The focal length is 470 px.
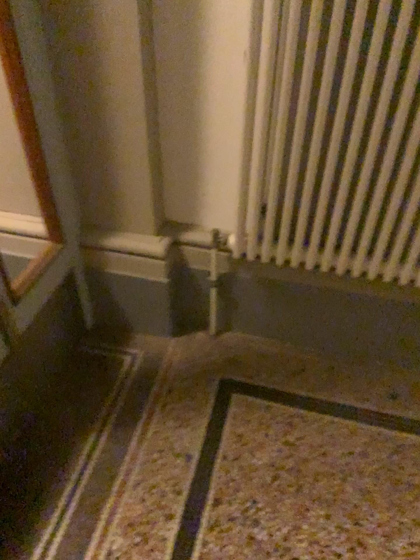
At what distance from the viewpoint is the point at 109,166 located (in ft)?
4.68

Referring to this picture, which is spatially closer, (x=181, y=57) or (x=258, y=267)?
(x=181, y=57)

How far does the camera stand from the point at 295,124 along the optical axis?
118cm

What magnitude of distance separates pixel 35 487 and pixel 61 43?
1.22m

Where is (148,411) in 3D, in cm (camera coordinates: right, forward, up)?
(-20, 154, -45)

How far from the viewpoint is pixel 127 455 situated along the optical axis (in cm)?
142

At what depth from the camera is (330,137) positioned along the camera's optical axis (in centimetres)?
118

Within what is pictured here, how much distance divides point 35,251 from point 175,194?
0.55m

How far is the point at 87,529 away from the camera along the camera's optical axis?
126 cm

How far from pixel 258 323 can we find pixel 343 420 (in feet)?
1.48

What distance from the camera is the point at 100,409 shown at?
154 centimetres

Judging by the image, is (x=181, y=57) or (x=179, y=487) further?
(x=179, y=487)

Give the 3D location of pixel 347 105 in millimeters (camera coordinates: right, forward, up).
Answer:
(344, 1167, 419)

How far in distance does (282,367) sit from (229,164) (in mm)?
747

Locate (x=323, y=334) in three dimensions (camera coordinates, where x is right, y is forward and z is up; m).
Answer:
(0.42, 1.72, -0.22)

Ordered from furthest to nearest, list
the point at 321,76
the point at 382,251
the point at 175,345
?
the point at 175,345
the point at 382,251
the point at 321,76

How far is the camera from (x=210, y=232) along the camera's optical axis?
159 centimetres

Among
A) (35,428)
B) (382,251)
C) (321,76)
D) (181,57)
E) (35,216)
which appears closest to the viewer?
(321,76)

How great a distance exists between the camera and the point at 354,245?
54.8 inches

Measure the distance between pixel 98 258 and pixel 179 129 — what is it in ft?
1.71

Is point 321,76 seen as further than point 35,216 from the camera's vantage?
No

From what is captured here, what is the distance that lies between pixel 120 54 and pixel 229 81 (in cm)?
29

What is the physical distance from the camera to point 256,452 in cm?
144
